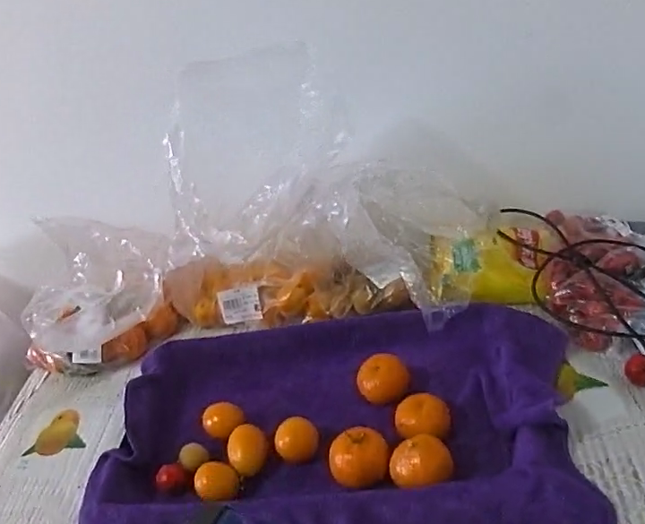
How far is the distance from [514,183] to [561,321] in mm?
227

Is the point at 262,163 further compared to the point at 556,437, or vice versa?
the point at 262,163

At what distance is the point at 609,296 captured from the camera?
1.480ft

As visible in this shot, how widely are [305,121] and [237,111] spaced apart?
0.064 m

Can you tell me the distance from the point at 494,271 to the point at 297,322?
0.209 metres

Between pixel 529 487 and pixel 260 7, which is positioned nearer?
pixel 529 487

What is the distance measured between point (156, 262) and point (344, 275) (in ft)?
0.644

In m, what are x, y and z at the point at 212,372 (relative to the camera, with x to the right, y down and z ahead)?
(-0.110, 0.103, 0.527)

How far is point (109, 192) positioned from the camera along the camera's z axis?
68.4cm

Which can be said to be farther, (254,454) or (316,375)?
(316,375)

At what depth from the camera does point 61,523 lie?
41.1cm

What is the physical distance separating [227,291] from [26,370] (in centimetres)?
36.6

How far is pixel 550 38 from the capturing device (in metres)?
0.527

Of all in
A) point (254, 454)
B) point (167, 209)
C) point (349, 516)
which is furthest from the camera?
point (167, 209)

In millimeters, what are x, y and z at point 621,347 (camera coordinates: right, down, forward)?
(260, 70, 428)

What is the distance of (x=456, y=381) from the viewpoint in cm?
44.3

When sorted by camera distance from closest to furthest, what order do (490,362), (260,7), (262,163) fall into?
(490,362) → (262,163) → (260,7)

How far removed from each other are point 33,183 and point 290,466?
1.803ft

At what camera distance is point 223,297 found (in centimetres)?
60.0

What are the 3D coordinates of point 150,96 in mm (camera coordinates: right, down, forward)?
(-211, -200, 620)

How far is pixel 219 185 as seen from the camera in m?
0.460

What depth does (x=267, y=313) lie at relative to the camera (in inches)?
22.70

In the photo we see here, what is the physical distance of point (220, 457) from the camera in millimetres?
434
